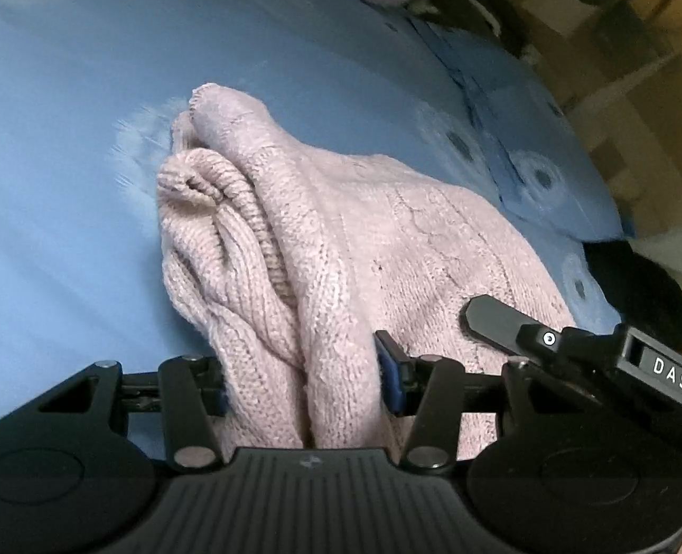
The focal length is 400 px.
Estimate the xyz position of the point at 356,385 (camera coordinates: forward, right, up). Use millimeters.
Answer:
(113, 5, -32)

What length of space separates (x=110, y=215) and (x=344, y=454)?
7.08 inches

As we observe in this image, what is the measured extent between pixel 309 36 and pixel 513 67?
2.269ft

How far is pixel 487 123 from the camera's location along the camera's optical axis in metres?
0.664

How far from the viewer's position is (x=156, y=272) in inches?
7.17

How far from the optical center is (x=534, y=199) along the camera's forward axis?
22.05 inches

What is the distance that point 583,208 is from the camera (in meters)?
0.643

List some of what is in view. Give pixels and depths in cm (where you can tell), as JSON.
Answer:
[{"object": "blue bedsheet", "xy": [22, 191], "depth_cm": 15.1}, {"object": "pink cable-knit sweater", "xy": [339, 253]}]

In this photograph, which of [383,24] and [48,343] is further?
[383,24]

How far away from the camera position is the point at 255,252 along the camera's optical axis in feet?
0.425

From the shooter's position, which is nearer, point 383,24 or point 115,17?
point 115,17

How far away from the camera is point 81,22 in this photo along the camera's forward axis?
0.742 ft

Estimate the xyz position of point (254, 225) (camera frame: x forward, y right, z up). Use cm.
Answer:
(13.2, -3.0, 1.8)

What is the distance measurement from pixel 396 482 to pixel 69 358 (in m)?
0.142

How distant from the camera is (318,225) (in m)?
0.128

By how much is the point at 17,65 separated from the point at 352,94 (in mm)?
346

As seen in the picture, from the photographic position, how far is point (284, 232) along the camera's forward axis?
0.127 m

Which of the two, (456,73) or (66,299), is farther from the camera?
(456,73)
